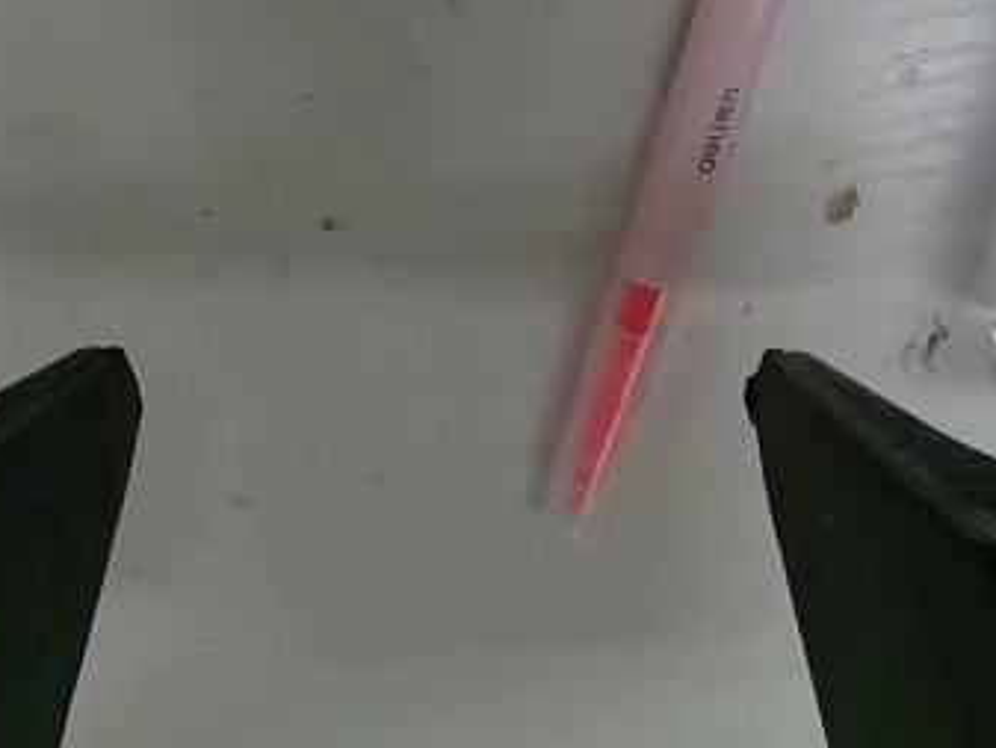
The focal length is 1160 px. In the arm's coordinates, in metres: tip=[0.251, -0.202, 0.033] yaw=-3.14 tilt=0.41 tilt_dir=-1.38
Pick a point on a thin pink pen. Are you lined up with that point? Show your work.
Thin pink pen: at (731, 84)
Spot straight below the gripper: (457, 293)
Error right in the picture ≈ 0.035 m
Error up in the picture ≈ 0.035 m
Picture right, in the arm's axes = (cos(yaw), sin(yaw)) = (cos(-3.14), sin(-3.14)) = (-1.000, -0.002)
Picture up, in the arm's axes = (-sin(yaw), cos(yaw)) = (0.002, -1.000)
Move = error right × picture right + error up × picture up = 0.035 × (-1.000, -0.002) + 0.035 × (0.002, -1.000) = (-0.035, -0.035) m
Goal = tip + move = (0.251, -0.202) + (-0.035, -0.035) = (0.216, -0.237) m
Length of the move = √((-0.035)² + (-0.035)²) = 0.049 m
Lined up (within 0.02 m)? 0.049 ≥ 0.02, so no
